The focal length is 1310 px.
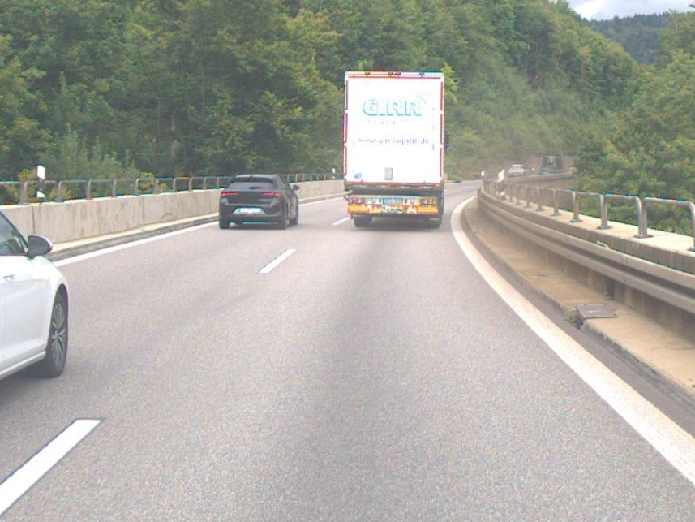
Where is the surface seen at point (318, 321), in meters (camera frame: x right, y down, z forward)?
(-0.30, 0.59, 13.59)

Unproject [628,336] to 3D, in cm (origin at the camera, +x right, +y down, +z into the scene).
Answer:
(249, 63, 1164)

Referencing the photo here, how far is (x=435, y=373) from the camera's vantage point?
33.2ft

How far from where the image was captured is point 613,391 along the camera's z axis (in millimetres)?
9369

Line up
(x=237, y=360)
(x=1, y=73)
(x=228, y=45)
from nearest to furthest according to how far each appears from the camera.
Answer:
(x=237, y=360), (x=1, y=73), (x=228, y=45)

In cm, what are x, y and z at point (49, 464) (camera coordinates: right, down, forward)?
(-157, 102, 701)

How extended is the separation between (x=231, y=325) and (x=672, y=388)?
5.15 meters

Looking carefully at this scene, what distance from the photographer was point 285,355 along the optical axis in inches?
437

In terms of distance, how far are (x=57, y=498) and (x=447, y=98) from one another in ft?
87.4

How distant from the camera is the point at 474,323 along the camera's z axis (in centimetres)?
1356

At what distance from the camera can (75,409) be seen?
8527mm

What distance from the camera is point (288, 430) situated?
7902 mm

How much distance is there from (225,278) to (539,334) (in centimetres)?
720

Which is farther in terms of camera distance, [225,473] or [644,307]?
[644,307]

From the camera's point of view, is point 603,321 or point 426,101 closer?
point 603,321

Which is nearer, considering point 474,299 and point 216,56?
point 474,299

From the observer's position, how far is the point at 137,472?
22.5 ft

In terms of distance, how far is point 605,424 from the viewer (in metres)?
8.11

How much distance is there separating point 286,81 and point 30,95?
726 inches

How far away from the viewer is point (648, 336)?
1152 cm

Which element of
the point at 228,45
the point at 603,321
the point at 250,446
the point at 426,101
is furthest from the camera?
the point at 228,45

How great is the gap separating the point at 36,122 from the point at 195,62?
2116cm

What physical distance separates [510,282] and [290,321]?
19.2 ft
